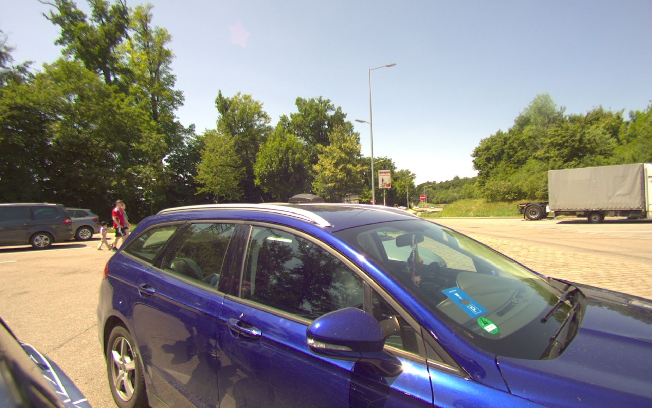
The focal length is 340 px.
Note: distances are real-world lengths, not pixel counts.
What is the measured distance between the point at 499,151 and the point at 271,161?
31.1 metres

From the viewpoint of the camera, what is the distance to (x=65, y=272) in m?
8.12

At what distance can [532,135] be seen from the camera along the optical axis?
44168 mm

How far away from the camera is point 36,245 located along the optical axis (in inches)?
495

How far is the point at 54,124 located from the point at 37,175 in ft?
12.0

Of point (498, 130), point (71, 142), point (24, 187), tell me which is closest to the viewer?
point (24, 187)

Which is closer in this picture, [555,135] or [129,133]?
[129,133]

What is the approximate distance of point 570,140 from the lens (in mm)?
36294

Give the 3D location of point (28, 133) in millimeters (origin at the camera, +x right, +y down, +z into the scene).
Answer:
(-22168, -5099, 25688)

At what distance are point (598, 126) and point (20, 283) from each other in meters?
51.0

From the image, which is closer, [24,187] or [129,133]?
[24,187]

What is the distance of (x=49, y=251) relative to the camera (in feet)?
40.8

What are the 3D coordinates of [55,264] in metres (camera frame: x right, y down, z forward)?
(-7.30, 1.63, 9.30)

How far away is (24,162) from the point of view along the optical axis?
21321mm

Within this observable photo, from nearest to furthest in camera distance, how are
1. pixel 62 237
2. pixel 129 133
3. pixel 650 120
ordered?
pixel 62 237
pixel 129 133
pixel 650 120

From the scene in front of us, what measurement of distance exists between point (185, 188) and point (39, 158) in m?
15.5

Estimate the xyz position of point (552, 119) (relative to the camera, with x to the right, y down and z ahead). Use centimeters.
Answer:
(2862, -1003, 4193)

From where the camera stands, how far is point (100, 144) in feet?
83.5

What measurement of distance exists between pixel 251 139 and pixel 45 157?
91.0 ft

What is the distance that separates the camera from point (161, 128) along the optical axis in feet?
128

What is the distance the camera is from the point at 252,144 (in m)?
49.9

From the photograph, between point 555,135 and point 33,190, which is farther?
point 555,135

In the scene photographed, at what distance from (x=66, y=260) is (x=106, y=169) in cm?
1887
